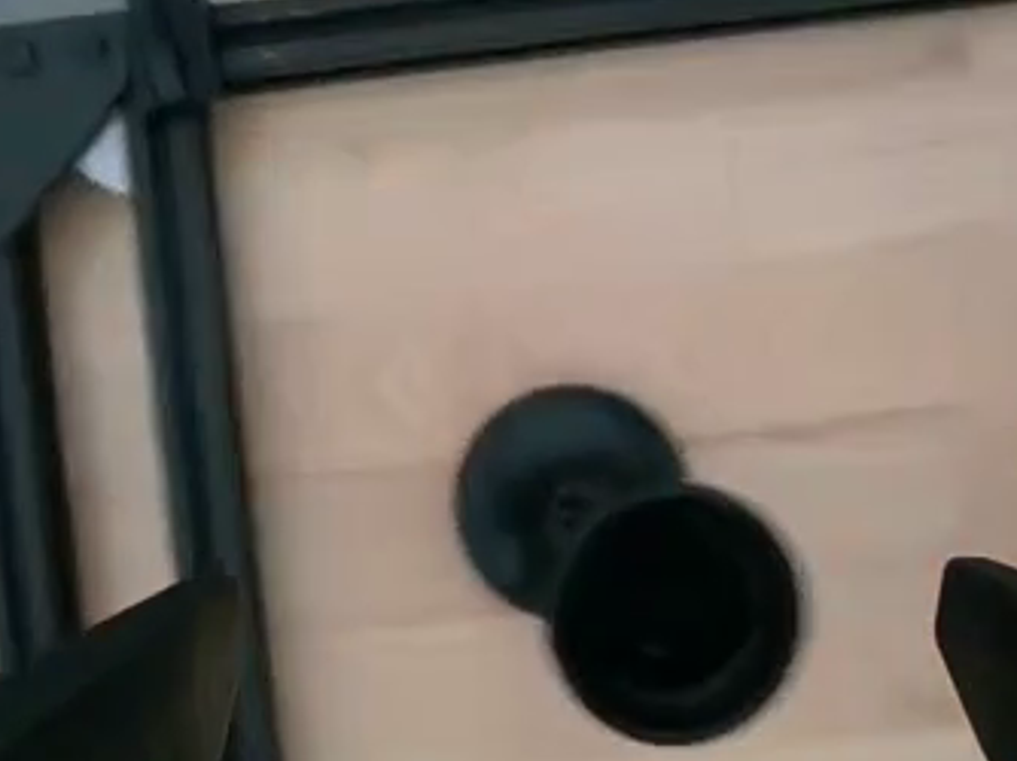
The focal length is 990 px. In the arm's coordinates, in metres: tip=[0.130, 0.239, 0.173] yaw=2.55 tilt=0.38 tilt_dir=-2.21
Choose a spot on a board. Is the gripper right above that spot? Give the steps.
Board: at (887, 235)
Spot straight below the gripper: (519, 515)
Offset right in the image ≈ 0.106 m
Offset up in the image ≈ 0.079 m
Image right, in the arm's axes = (cos(yaw), sin(yaw)) = (cos(2.55), sin(2.55)) = (-0.830, 0.558)
Image up, in the arm's axes = (-sin(yaw), cos(yaw)) = (-0.558, -0.830)
Move = offset right × image right + offset up × image up = 0.106 × (-0.830, 0.558) + 0.079 × (-0.558, -0.830) = (-0.132, -0.006) m
Goal = tip + move = (0.130, 0.239) + (-0.132, -0.006) = (-0.002, 0.233) m
Distance to move = √((-0.132)² + (-0.006)²) = 0.132 m
Lined up (within 0.02 m)? 0.132 ≥ 0.02, so no
